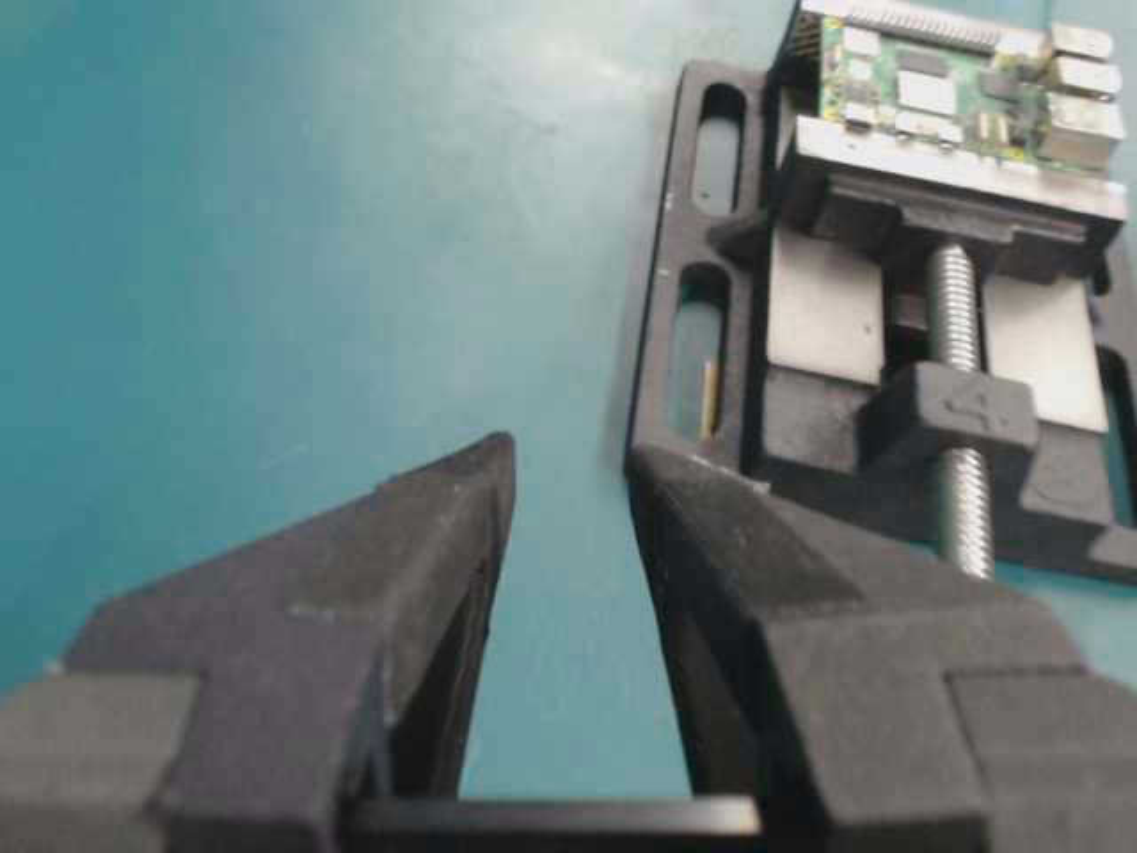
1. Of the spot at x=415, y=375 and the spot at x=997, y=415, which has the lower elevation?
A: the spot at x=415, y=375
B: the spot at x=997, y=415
A
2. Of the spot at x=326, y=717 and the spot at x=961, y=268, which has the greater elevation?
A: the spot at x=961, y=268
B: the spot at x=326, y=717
B
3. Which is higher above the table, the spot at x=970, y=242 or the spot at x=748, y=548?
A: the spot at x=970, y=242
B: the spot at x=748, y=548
B
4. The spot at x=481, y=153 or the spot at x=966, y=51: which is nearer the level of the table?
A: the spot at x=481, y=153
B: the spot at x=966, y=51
A
